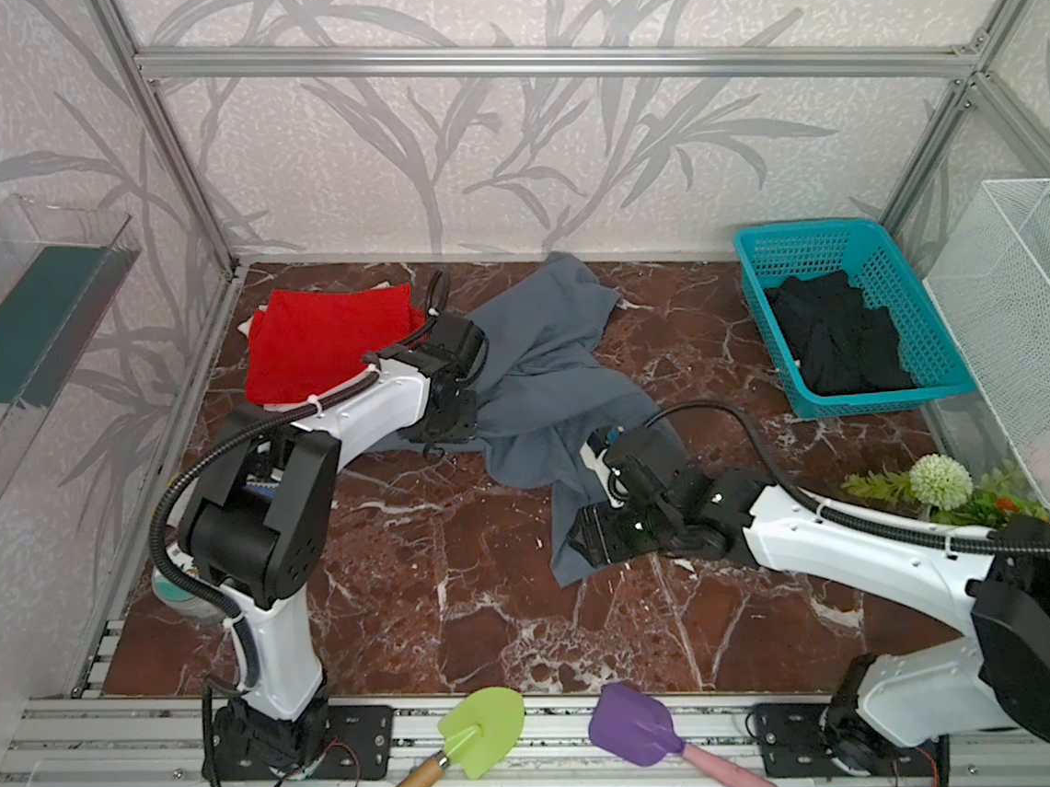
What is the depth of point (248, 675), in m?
0.609
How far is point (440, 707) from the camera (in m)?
0.779
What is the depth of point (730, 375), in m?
1.082
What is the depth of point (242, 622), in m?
0.537
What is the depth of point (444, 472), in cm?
97.1
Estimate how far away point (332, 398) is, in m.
0.590
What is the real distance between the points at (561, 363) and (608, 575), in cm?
33.6
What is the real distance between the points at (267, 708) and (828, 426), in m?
0.825
